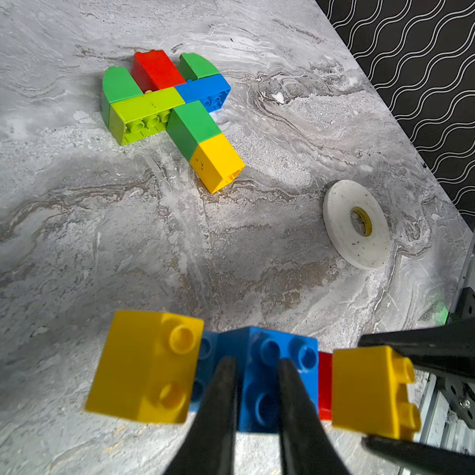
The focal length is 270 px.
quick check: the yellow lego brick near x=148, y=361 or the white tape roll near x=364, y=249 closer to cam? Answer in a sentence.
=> From the camera's viewpoint, the closer of the yellow lego brick near x=148, y=361 and the white tape roll near x=364, y=249 is the yellow lego brick.
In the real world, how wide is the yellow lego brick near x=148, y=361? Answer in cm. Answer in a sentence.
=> The yellow lego brick near x=148, y=361 is roughly 3.5 cm across.
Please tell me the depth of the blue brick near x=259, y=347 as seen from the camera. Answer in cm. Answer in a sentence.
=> The camera sees the blue brick near x=259, y=347 at a depth of 9.6 cm.
